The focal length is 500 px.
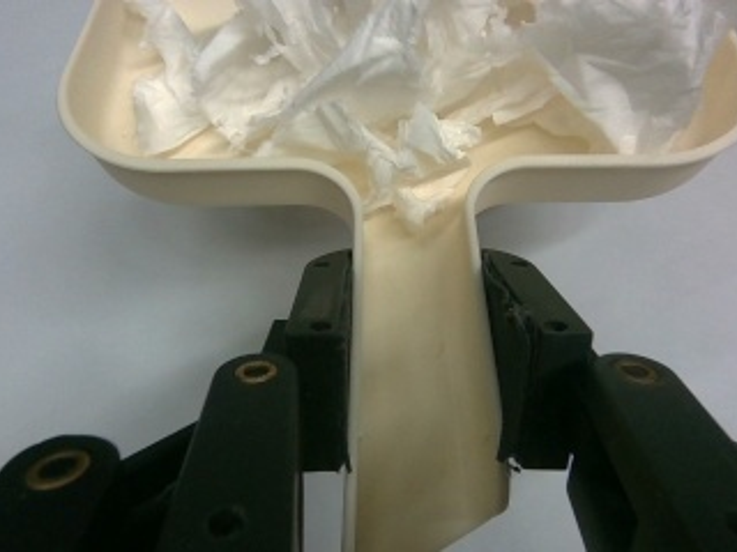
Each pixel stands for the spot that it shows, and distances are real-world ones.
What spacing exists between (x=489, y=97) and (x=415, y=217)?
0.04m

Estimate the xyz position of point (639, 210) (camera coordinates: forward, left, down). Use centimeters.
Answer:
(21.0, -11.4, -2.8)

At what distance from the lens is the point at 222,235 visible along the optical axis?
20.0cm

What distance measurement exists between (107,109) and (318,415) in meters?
0.10

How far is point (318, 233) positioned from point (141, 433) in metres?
0.10

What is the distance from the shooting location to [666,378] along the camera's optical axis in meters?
0.07

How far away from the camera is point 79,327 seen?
0.18 meters

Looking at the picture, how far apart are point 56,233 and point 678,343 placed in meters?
0.24

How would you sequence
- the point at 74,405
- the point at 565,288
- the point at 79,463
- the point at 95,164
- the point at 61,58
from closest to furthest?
the point at 79,463, the point at 74,405, the point at 565,288, the point at 95,164, the point at 61,58

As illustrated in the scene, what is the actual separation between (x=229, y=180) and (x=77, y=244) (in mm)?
134

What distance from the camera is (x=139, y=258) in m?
0.19

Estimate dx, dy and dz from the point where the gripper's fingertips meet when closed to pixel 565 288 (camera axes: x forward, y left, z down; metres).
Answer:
(0.078, -0.066, -0.003)

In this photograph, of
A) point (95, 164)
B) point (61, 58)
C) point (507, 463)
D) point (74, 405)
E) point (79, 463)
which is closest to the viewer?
point (79, 463)

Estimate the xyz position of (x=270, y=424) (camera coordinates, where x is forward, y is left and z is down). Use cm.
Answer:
(6.0, 1.2, 1.8)

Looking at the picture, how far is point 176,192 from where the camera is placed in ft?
0.33

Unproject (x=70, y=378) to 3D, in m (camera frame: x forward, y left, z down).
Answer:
(0.173, 0.104, 0.036)

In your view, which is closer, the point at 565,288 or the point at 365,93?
the point at 365,93

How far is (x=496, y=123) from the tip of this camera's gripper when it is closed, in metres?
0.05

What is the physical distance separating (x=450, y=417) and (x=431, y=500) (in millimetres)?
14

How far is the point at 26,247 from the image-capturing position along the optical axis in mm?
199

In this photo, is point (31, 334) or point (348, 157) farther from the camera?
point (31, 334)

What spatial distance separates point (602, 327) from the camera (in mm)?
183

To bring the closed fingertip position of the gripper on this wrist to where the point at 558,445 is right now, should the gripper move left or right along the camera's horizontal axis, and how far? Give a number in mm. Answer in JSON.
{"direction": "right", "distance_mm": 19}

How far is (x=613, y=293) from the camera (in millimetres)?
190

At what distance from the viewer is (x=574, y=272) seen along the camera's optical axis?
19.5 centimetres

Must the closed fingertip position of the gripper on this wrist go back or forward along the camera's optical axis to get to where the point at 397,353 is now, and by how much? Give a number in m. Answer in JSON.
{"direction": "back", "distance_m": 0.019}

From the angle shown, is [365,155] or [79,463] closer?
[79,463]
